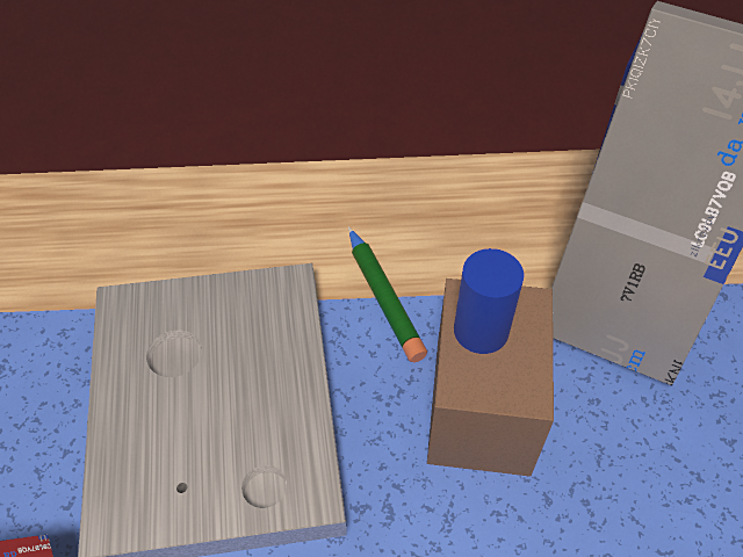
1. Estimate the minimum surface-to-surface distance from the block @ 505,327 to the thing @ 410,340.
0.5 centimetres.
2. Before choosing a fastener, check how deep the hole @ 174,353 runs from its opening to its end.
0.7 centimetres.
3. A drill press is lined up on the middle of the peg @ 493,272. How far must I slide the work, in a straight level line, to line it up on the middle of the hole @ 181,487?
14.2 centimetres.
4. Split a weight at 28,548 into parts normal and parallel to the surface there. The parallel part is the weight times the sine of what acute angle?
39 deg.
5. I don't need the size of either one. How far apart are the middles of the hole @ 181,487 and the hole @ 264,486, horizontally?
3.6 centimetres.
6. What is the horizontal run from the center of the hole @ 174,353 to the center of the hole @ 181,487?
6.9 centimetres.
